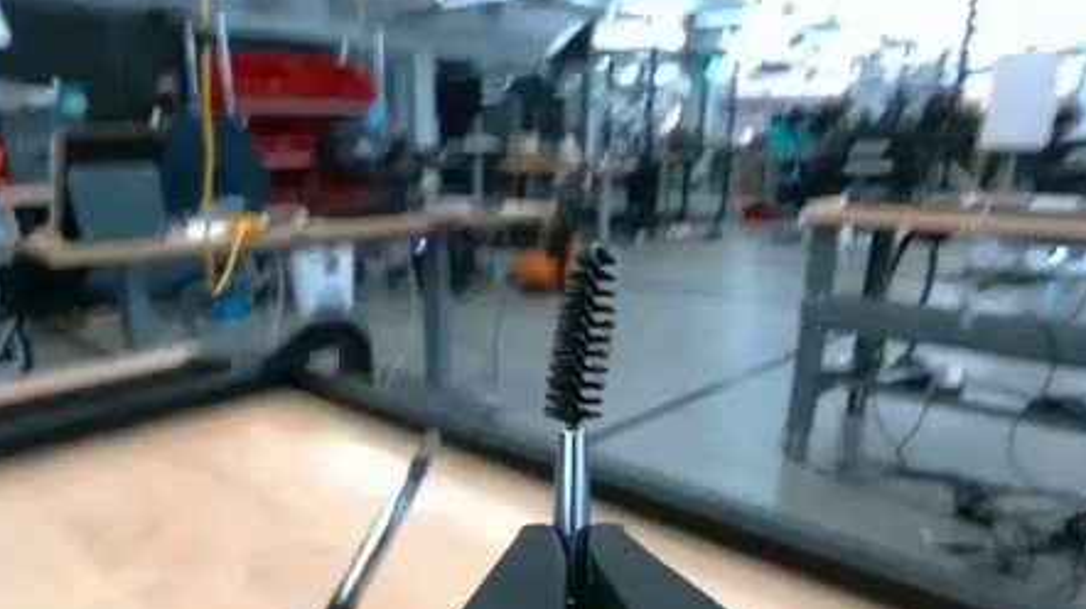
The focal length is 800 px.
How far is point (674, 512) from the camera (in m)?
0.395
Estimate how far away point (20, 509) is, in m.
0.419
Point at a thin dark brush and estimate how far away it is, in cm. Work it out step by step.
Position in the image: (581, 342)
Edges: (568, 426), (597, 246)
Apparent size = √((597 - 568)² + (426 - 246)²) = 182 px
True size ≈ 2.9 cm
Depth = focal length · true size / apparent size = 800 · 2.9 / 182 = 12.7 cm
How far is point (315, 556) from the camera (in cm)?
37.6
